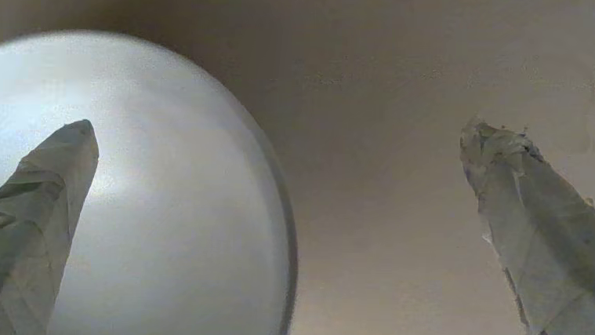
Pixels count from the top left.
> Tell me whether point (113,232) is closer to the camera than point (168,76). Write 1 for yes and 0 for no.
0
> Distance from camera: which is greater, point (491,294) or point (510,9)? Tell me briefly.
Point (510,9), it's more distant.
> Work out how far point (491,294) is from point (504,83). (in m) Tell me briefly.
Straight line: 0.078 m.
